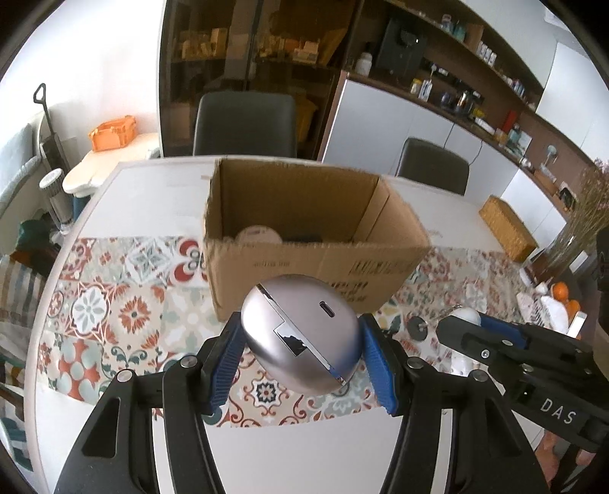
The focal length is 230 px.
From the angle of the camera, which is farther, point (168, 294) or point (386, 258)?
point (168, 294)

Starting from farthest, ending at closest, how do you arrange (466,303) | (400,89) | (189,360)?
(400,89)
(466,303)
(189,360)

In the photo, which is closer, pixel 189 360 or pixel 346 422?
pixel 189 360

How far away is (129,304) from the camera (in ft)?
0.869

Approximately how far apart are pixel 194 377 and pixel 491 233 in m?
0.935

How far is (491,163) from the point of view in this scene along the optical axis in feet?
3.593

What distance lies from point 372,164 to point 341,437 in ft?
3.872

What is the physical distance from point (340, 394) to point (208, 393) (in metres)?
0.242

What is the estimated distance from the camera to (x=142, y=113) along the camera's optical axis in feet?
3.326

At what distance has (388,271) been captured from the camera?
0.243 metres

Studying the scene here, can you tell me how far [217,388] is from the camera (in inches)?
2.89

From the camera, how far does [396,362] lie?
80 mm

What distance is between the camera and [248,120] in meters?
0.749

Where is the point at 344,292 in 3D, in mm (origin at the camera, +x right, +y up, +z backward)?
(49, -40, -266)

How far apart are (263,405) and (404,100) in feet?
3.966

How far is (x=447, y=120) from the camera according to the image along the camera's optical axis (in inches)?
35.19

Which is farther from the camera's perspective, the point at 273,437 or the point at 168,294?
the point at 168,294

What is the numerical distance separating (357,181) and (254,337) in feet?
0.923

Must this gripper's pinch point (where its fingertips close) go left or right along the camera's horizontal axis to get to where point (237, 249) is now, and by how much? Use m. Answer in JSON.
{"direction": "left", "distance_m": 0.050}

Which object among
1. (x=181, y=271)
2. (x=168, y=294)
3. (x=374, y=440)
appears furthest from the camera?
(x=181, y=271)

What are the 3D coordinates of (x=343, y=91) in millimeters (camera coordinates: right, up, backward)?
(179, 714, -804)

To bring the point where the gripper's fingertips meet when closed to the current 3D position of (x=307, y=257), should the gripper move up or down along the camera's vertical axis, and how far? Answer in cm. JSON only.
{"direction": "up", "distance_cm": 3.5}

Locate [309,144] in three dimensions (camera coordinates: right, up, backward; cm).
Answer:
(4.0, 62.9, -118.0)

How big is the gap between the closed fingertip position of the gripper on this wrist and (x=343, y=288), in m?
0.136

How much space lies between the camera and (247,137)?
2.564 ft

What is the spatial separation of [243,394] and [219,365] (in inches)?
7.83

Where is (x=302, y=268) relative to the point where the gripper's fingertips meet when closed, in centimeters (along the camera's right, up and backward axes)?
(0.1, 2.6, -8.1)
